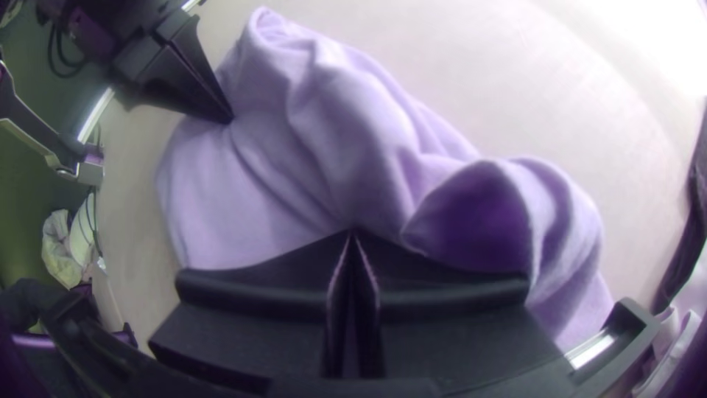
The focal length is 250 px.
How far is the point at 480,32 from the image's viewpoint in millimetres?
123

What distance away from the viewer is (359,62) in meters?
0.141

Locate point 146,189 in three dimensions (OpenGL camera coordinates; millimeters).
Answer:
(-237, -23, -216)

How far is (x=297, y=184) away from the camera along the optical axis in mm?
134

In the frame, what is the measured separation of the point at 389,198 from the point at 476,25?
0.391 feet

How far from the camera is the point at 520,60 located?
0.368 ft

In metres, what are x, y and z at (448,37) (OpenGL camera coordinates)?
(0.057, 0.079, -0.129)

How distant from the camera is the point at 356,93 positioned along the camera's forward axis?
11.5 centimetres

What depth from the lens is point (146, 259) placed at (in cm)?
20.0

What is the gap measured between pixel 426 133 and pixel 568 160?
0.080 m

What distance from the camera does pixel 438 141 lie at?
111mm

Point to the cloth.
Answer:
[257,200]

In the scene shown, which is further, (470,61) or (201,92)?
(201,92)

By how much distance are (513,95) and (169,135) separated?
29.6 centimetres

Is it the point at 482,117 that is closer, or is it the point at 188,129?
the point at 482,117

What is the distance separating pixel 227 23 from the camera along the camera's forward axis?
0.213 metres

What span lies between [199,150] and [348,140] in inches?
4.86

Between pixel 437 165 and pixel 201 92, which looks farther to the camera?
pixel 201 92
